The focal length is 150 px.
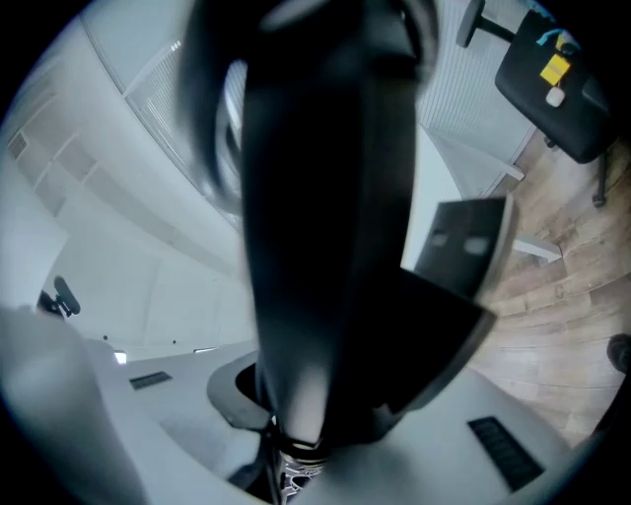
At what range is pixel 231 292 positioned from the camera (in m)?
2.82

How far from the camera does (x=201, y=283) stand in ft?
7.01

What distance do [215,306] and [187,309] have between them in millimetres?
575

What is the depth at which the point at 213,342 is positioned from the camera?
227.7 centimetres

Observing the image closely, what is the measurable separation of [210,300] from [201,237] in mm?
1190

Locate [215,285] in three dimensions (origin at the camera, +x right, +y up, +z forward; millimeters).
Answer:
(-1868, -538, 2427)

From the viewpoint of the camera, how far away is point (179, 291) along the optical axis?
1.75m

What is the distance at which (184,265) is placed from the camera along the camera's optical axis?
181.5 centimetres

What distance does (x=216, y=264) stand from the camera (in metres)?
2.41

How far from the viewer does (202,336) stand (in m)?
2.07

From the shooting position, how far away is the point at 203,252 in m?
2.05

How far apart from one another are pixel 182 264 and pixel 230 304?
1341 mm

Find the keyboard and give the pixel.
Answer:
[505, 454]

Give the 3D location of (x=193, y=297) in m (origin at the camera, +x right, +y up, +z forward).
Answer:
(-2.007, -0.669, 1.991)

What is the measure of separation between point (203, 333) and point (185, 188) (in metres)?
2.38
